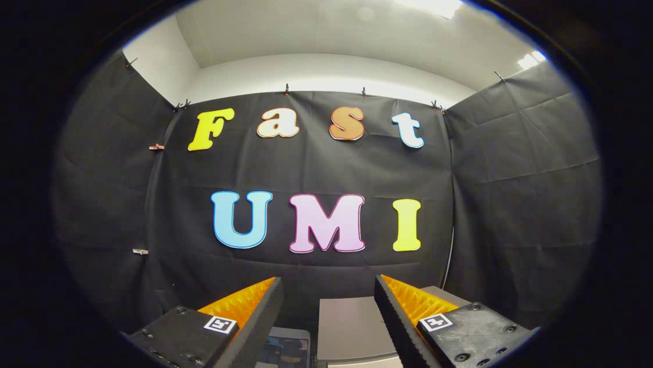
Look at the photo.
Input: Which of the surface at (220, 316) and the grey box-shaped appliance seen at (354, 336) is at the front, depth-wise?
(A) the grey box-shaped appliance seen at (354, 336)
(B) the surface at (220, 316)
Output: B
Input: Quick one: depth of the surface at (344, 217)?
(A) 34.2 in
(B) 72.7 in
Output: A
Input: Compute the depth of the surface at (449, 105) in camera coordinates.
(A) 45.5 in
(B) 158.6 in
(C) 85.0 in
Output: A
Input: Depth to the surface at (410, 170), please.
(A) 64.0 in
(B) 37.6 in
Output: B
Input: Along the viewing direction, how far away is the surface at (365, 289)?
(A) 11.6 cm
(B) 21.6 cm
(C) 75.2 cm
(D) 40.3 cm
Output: C
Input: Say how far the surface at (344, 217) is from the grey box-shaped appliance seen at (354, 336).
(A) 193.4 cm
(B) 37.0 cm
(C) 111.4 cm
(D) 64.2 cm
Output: D
